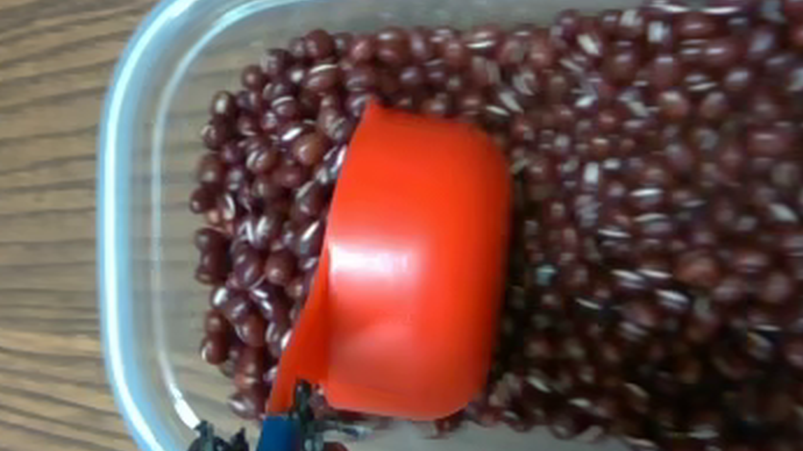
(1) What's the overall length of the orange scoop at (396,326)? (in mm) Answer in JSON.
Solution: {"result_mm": 56}
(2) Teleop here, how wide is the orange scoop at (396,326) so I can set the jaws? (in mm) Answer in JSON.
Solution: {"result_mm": 33}
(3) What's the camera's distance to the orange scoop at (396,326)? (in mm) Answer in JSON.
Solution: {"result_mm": 129}
